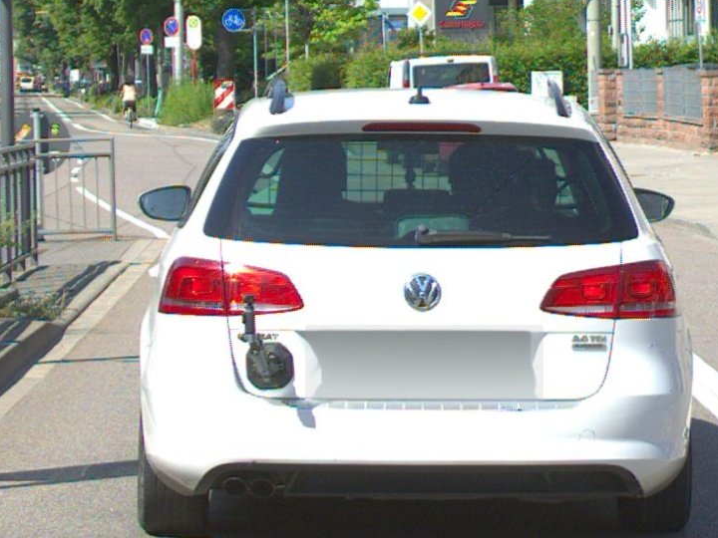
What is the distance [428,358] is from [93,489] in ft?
8.89

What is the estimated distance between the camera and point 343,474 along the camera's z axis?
376 inches

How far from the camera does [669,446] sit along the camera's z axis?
380 inches

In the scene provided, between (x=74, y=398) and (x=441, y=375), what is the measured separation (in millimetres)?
5895

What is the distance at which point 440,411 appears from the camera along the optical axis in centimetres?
962

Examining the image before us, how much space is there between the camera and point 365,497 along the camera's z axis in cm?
964

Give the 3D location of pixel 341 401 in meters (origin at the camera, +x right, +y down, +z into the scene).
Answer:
(-0.05, 0.37, 9.63)

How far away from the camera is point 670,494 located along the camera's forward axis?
9699 millimetres

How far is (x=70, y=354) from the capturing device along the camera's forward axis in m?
17.6

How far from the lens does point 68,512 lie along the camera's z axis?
452 inches

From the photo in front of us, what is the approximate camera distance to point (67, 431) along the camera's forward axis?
1403 cm

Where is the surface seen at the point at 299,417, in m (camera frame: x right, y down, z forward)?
(-0.17, 0.41, 9.64)

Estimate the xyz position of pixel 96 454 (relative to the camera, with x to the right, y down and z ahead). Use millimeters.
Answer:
(-998, 703, 13096)

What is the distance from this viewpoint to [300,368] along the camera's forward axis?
964cm

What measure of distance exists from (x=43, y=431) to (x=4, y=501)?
91.3 inches
